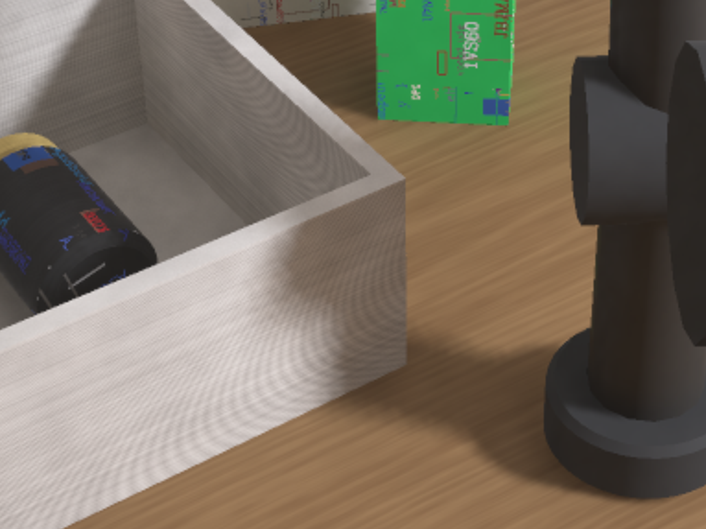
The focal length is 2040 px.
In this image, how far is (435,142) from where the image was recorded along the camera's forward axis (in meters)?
1.170

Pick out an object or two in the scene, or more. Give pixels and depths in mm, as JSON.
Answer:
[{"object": "jar", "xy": [47, 222], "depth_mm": 1018}]

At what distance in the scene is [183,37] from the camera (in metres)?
1.090

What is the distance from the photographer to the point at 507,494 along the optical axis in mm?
963

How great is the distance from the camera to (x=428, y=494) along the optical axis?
96.5cm

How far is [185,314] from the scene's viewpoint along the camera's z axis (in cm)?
92.2

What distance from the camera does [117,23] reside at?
113.2cm

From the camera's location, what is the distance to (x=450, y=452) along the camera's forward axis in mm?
985

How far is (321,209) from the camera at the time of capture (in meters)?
0.938
